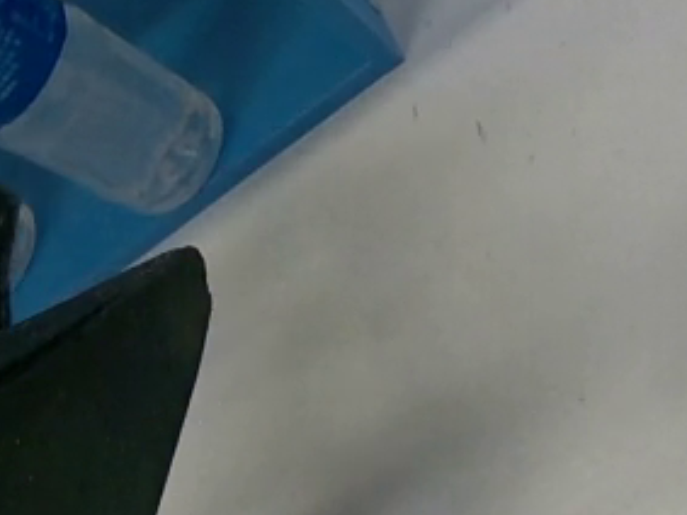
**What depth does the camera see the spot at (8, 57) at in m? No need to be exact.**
0.37

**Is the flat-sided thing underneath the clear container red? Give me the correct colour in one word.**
Blue

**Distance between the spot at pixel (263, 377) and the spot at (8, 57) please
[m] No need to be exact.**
0.16

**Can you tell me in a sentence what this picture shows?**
A clear, rounded container with a dark blue part rests on a blue object at the upper left of a pale, lightly marked surface, with a dark gripper part poking in at the lower left.

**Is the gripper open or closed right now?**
I can't tell for sure, because only part of the dark gripper is clearly in view.

